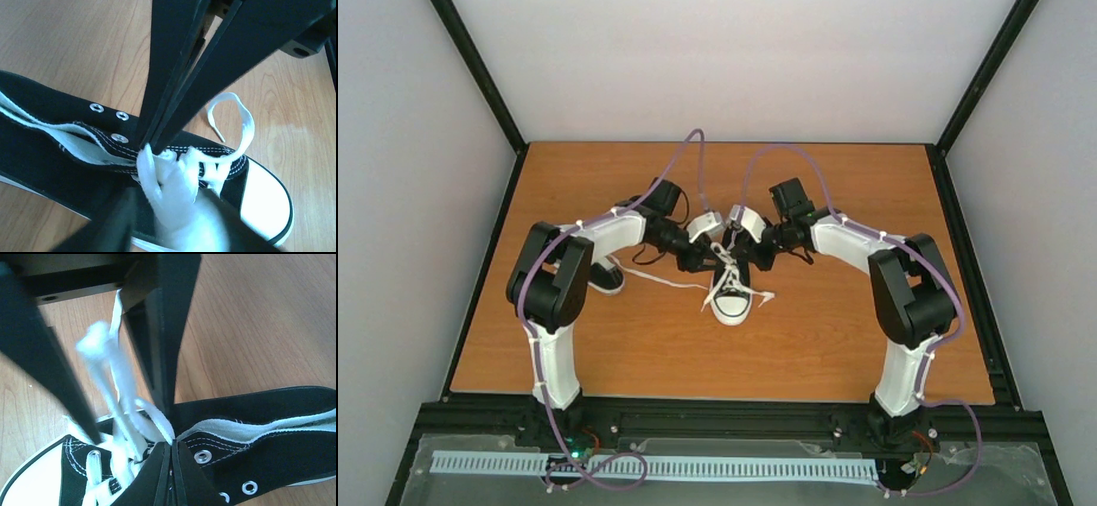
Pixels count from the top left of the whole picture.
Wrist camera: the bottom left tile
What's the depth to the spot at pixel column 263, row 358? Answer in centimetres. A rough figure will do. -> 18 cm
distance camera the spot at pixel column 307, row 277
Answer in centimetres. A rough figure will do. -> 21 cm
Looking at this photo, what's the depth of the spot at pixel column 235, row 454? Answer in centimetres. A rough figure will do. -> 12 cm
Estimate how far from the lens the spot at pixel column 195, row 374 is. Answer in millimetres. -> 188 mm
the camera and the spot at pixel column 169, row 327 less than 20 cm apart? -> Yes
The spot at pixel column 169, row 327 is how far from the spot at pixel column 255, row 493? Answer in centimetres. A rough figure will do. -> 11 cm
